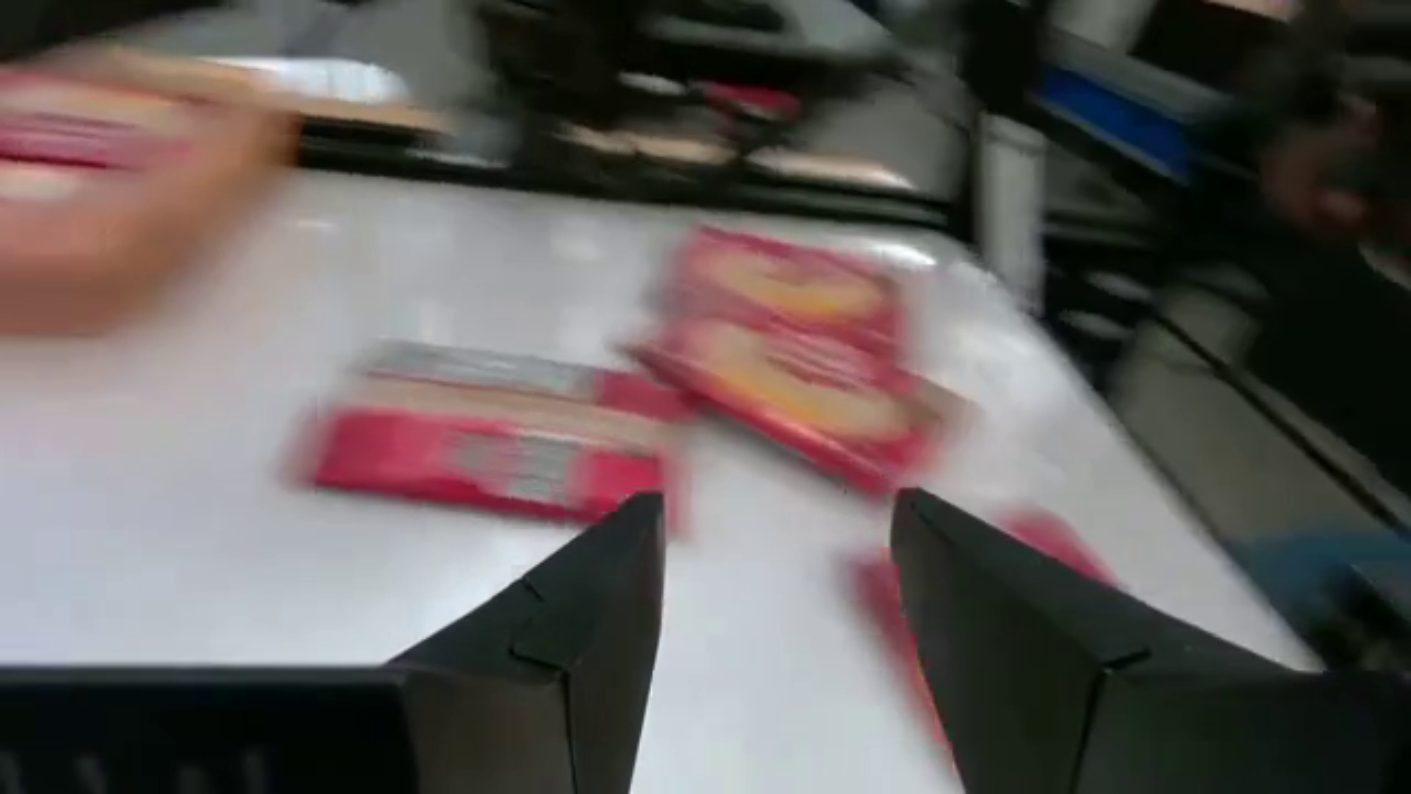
What's your best estimate of how long the red popcorn bag seen at column 512, row 433 is?
(1) 15.3 cm
(2) 28.0 cm
(3) 8.3 cm
1
What is the depth value of the red popcorn bag seen at column 512, row 433?
(1) 260.2 cm
(2) 128.9 cm
(3) 63.9 cm
(4) 31.6 cm
4
